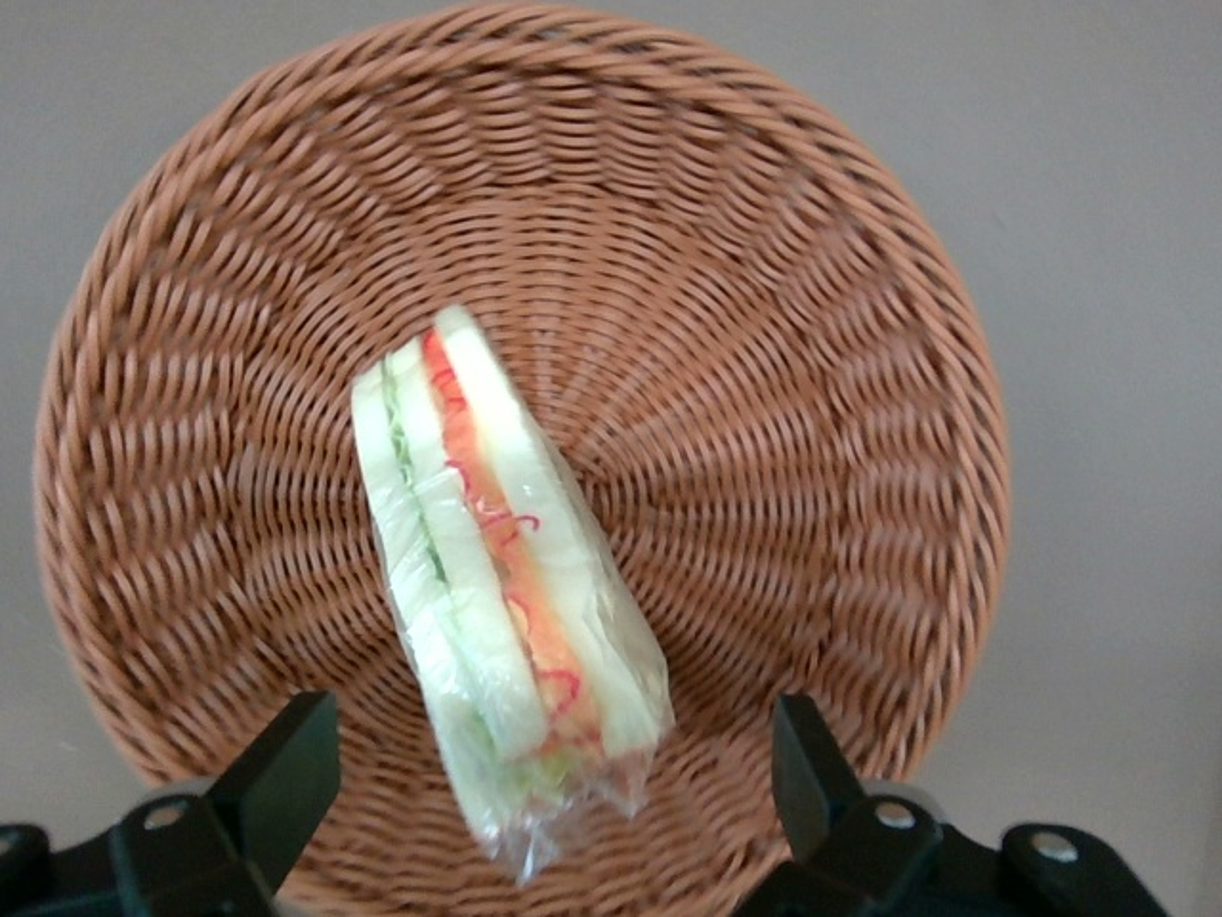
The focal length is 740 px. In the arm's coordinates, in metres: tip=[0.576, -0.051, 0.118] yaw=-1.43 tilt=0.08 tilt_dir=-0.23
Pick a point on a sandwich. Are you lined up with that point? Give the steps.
Sandwich: pixel (503, 612)
Spot straight below the gripper: (562, 697)
Gap right in the image ≈ -0.015 m
Gap up in the image ≈ 0.016 m
Image right, in the arm's axes = (cos(yaw), sin(yaw)) = (cos(-1.43), sin(-1.43)) = (0.140, -0.990)
Image up, in the arm's axes = (-sin(yaw), cos(yaw)) = (0.990, 0.140)
Move = gap right × image right + gap up × image up = -0.015 × (0.140, -0.990) + 0.016 × (0.990, 0.140) = (0.014, 0.017) m
Target = tip + move = (0.576, -0.051) + (0.014, 0.017) = (0.590, -0.034) m
Distance to move = √(0.014² + 0.017²) = 0.022 m
Lined up (within 0.02 m)? 0.022 ≥ 0.02, so no
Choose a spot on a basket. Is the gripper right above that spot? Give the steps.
Basket: pixel (800, 344)
Spot straight below the gripper: (562, 697)
Gap right in the image ≈ 0.082 m
Gap up in the image ≈ 0.085 m
Image right, in the arm's axes = (cos(yaw), sin(yaw)) = (cos(-1.43), sin(-1.43)) = (0.140, -0.990)
Image up, in the arm's axes = (-sin(yaw), cos(yaw)) = (0.990, 0.140)
Move = gap right × image right + gap up × image up = 0.082 × (0.140, -0.990) + 0.085 × (0.990, 0.140) = (0.096, -0.069) m
Target = tip + move = (0.576, -0.051) + (0.096, -0.069) = (0.672, -0.120) m
Distance to move = √(0.096² + (-0.069)²) = 0.118 m
Lined up (within 0.02 m)? 0.118 ≥ 0.02, so no
